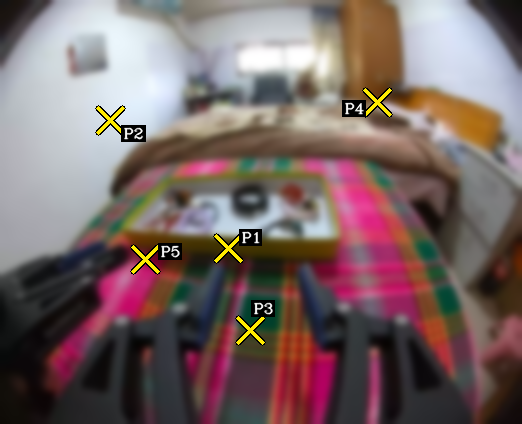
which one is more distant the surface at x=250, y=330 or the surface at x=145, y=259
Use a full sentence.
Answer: In terms of distance to the camera, between the surface at x=250, y=330 and the surface at x=145, y=259 the larger belongs to the surface at x=145, y=259.
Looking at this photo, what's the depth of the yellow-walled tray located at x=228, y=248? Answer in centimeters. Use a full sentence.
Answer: Looking through the camera, the yellow-walled tray located at x=228, y=248 is about 21.7 centimetres away.
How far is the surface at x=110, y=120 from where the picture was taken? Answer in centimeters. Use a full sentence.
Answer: The distance from the camera to the surface at x=110, y=120 comes out to 118.2 centimetres.
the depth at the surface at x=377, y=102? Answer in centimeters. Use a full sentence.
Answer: Looking through the camera, the surface at x=377, y=102 is about 161.3 centimetres away.
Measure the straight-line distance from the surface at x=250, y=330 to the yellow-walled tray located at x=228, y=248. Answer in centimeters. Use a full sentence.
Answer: The distance of the surface at x=250, y=330 from the yellow-walled tray located at x=228, y=248 is about 9.2 centimetres.
